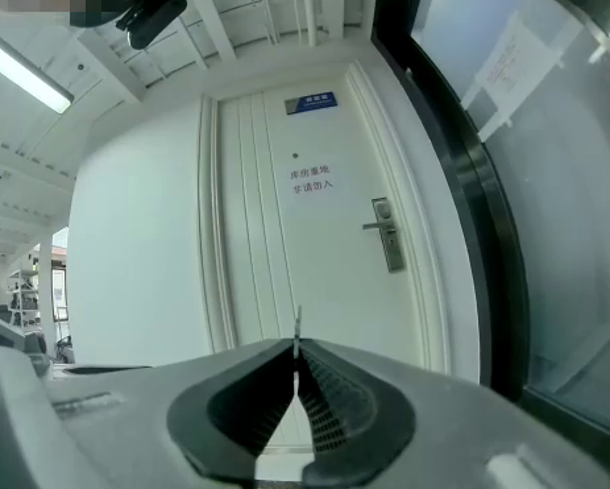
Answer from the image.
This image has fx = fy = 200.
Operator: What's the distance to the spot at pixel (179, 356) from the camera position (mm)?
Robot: 787 millimetres.
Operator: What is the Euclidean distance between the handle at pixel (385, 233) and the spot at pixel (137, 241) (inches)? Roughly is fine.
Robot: 50 inches.
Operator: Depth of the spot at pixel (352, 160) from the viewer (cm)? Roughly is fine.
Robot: 90 centimetres.
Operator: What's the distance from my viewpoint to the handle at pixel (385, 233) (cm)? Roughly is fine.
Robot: 83 centimetres.
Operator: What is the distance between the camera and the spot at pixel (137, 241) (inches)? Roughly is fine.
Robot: 35 inches.
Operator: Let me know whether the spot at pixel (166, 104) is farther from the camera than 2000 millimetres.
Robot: No.
